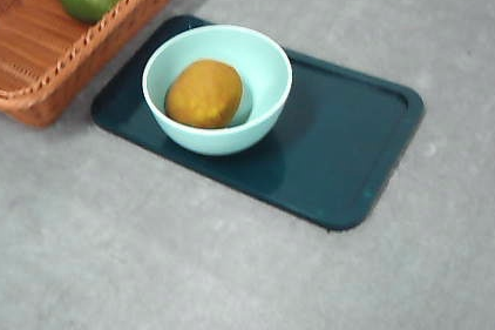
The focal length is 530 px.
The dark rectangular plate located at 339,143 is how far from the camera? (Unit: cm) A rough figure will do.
Around 45 cm
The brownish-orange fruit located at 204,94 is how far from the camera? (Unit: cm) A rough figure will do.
Around 43 cm
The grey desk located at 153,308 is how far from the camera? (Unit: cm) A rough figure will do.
Around 39 cm
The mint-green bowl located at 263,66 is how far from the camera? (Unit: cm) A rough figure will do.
Around 45 cm
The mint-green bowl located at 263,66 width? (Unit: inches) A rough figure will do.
Around 5 in
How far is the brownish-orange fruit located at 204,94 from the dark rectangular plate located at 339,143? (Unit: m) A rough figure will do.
Around 0.12 m
